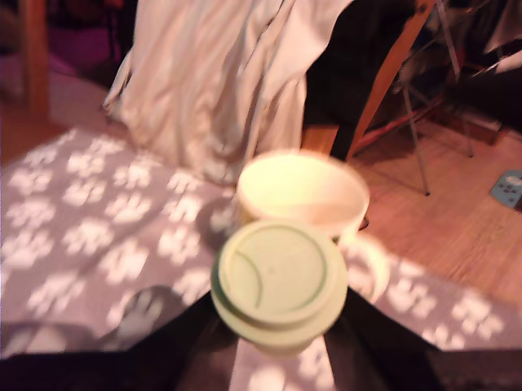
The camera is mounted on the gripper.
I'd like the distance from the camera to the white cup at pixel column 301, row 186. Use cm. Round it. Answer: Its depth is about 27 cm.
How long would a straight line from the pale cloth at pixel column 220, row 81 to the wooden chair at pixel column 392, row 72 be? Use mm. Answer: About 335 mm.
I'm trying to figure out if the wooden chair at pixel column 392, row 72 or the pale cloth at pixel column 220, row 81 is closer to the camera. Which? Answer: That would be the pale cloth.
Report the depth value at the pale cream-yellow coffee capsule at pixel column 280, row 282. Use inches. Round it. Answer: Maybe 3 in.
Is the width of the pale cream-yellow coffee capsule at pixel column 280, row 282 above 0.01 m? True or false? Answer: true
